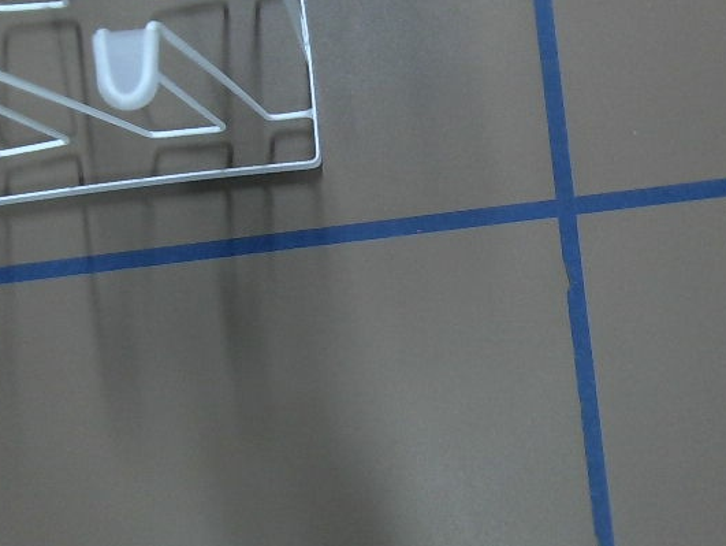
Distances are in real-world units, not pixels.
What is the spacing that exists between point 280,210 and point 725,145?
24.5 cm

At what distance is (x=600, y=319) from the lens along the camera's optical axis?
1.145 feet

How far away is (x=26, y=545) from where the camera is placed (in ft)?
1.176

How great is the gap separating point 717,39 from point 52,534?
18.19 inches

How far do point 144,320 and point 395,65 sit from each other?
201mm

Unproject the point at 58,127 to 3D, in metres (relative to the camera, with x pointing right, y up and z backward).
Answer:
(-0.173, 0.082, -0.354)

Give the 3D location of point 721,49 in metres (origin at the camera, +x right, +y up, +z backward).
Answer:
(0.195, 0.121, -0.346)

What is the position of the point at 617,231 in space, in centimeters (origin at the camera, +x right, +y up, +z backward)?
(13.9, 2.2, -34.8)

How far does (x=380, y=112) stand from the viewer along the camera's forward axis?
35.0cm

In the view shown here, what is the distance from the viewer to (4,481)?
35.8cm

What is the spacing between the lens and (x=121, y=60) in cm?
19.1

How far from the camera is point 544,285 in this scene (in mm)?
349

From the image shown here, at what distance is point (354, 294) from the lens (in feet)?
1.156

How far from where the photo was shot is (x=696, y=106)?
1.137 feet

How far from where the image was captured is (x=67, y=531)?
35.8cm

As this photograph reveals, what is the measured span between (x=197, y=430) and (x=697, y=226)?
29.8cm

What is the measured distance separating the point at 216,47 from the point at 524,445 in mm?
280

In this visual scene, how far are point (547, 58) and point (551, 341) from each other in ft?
0.510
